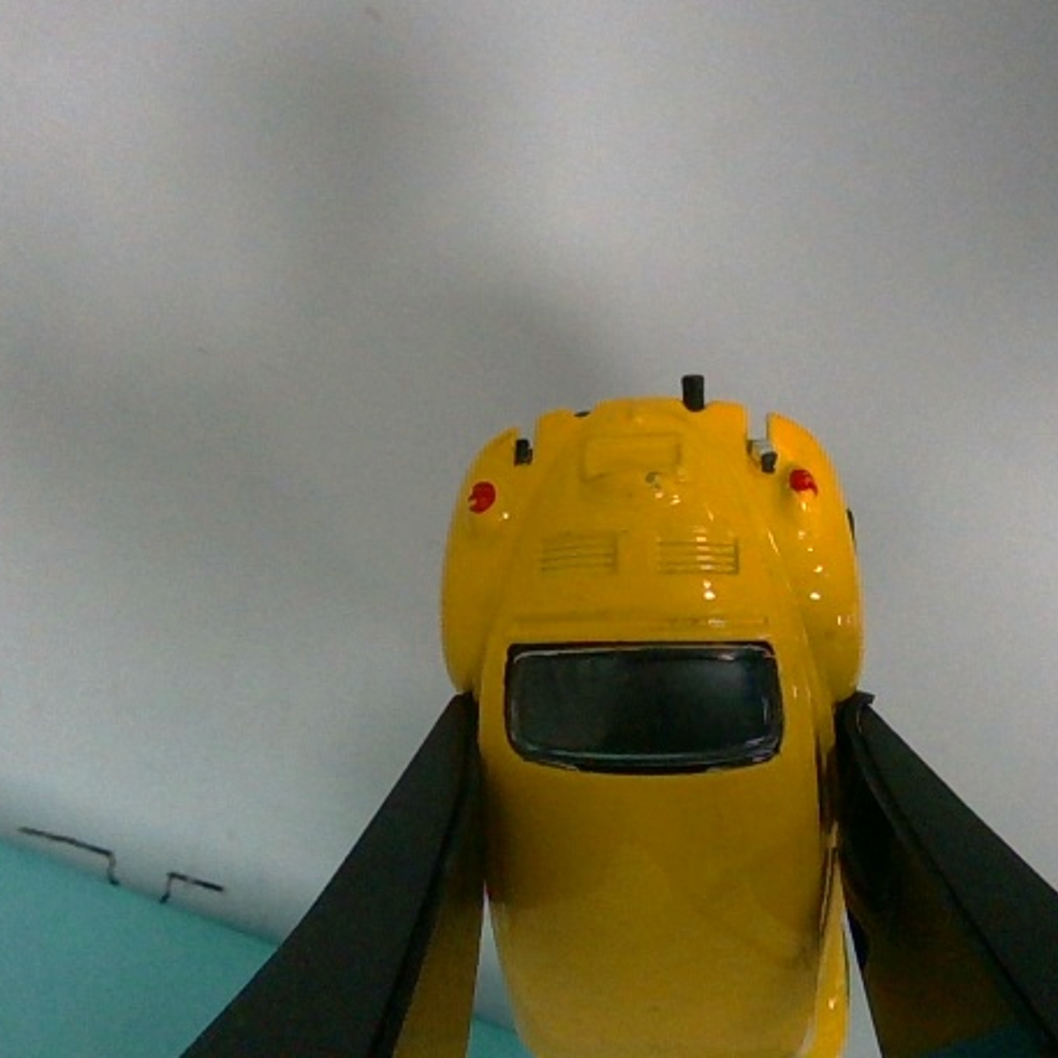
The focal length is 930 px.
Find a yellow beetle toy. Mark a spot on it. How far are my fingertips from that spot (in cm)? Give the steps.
Where the fingertips would meet: pixel (638, 710), depth ≈ 10.2 cm
Yellow beetle toy: pixel (649, 758), depth ≈ 8.0 cm
Ahead = object depth - fingertip depth = 8.0 - 10.2 = -2.2 cm
Right of the fingertips ≈ -0.1 cm
Down from the fingertips ≈ -0.1 cm
Total distance = √(ahead² + right² + down²) = √((-2.2)² + (-0.1)² + (-0.1)²) = 2.2 cm
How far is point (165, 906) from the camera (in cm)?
22.5
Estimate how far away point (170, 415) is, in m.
0.211
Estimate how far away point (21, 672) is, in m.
0.238
